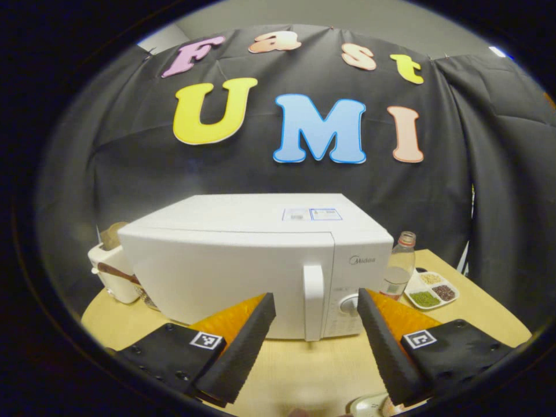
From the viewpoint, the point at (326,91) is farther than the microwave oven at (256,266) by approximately 0.392 m.
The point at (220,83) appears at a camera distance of 0.590 m.
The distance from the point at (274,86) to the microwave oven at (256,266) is 0.746 m.
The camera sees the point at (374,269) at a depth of 0.200 m.
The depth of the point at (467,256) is 0.548 m.
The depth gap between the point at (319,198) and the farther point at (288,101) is 0.179 m.
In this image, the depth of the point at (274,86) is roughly 0.601 m.
